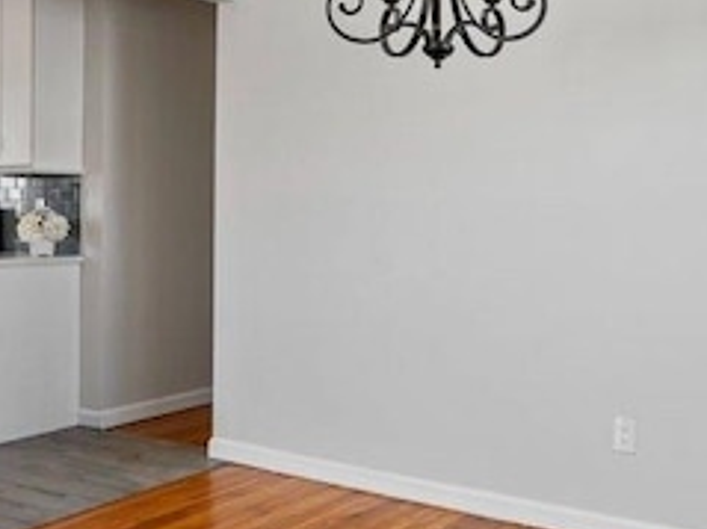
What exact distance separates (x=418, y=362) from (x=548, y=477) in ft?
2.32

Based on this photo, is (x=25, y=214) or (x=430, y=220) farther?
(x=25, y=214)

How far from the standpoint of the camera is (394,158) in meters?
4.06

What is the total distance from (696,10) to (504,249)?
114 centimetres

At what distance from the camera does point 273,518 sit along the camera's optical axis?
3.81 m

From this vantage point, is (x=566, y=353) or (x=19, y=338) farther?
(x=19, y=338)

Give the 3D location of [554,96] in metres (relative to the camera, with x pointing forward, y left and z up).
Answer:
(3.59, -0.76, 0.64)

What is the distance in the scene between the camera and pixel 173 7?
5.58 meters

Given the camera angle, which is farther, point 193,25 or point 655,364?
point 193,25

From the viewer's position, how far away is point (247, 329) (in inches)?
181

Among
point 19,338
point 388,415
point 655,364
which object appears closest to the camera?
point 655,364

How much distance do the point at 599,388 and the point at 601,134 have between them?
3.05 ft

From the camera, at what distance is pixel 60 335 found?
5.29 metres

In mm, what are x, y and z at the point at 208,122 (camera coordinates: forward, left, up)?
(5859, 854, 856)

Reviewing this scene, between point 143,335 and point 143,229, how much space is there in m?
0.59

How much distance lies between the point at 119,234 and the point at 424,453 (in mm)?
2255

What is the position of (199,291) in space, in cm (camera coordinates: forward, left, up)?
(585, 89, -15)

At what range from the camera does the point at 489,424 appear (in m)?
3.84

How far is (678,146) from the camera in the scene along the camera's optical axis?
3.31 metres

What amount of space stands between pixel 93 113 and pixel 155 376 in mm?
1497

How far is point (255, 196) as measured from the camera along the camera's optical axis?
4533 mm

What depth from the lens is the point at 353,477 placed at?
423 centimetres

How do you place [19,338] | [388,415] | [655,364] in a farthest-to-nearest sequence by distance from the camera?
1. [19,338]
2. [388,415]
3. [655,364]
